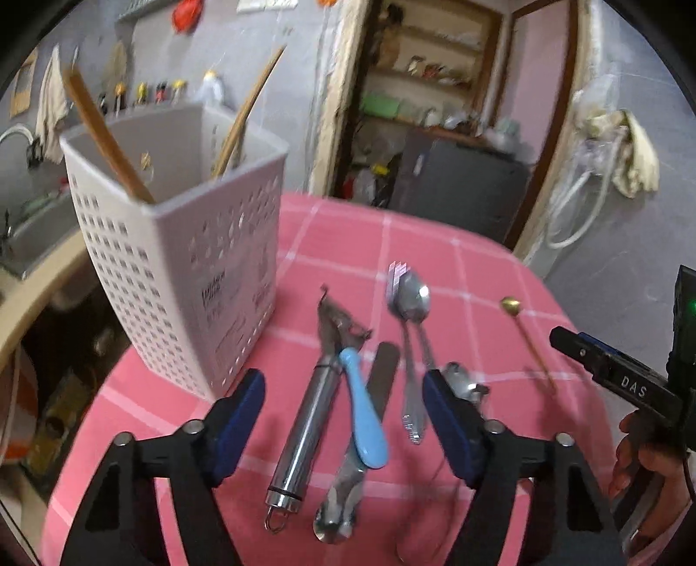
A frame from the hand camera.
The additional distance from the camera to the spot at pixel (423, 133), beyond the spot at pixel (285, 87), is 47.6 cm.
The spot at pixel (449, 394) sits 9.2 cm from the camera.
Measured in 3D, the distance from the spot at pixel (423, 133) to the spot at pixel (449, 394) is 124.6 cm.
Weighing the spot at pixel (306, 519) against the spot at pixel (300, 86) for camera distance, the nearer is the spot at pixel (306, 519).
